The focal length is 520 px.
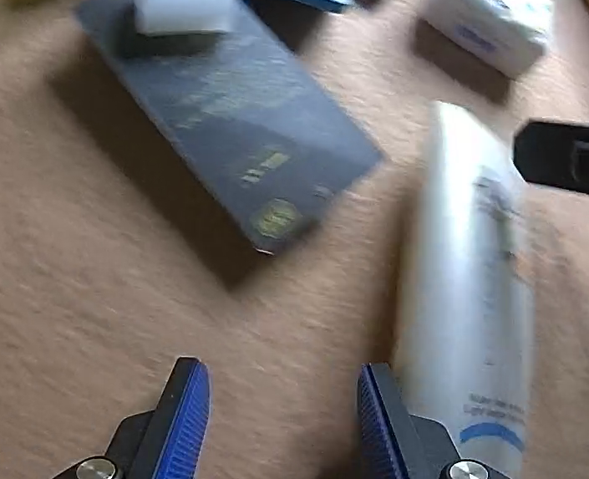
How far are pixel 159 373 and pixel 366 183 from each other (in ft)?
0.283

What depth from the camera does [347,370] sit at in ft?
0.460

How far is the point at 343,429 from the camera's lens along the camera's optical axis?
134 mm

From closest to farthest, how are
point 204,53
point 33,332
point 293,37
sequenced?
1. point 33,332
2. point 204,53
3. point 293,37

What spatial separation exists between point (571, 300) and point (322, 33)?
13.6cm

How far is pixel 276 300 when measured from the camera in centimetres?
14.2

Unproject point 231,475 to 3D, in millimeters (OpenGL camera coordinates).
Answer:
(-16, -61, -122)

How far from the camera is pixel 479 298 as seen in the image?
13.2cm

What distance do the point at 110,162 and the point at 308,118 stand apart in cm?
5.9

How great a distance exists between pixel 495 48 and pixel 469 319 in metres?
0.112

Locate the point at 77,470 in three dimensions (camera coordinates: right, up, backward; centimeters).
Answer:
(-3.5, -3.7, -7.2)

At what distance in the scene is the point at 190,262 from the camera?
5.47 inches

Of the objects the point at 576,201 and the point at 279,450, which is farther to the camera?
the point at 576,201

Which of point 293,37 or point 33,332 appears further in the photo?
point 293,37

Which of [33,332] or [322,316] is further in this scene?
[322,316]

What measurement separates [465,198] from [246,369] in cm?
8.0

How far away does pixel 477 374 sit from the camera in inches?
4.83

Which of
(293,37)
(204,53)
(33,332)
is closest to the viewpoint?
(33,332)

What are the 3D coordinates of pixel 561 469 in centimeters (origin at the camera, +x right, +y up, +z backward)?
(9.2, -7.9, -14.6)

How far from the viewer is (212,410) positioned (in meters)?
0.127

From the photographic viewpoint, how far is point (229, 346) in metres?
0.134

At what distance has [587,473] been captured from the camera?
0.148 m

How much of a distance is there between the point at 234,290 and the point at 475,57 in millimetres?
143
